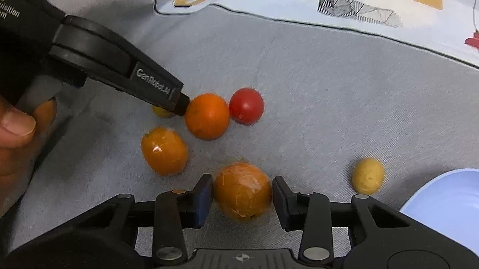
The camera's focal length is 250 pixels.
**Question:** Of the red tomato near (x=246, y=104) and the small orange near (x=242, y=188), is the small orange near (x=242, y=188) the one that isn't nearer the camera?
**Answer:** no

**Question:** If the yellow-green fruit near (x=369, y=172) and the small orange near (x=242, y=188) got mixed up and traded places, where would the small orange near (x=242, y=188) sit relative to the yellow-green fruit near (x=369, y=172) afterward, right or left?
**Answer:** right

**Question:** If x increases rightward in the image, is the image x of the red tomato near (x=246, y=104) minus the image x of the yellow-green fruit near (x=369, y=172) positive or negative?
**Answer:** negative

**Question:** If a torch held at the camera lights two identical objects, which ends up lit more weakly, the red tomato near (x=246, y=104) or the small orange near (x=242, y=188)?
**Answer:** the red tomato

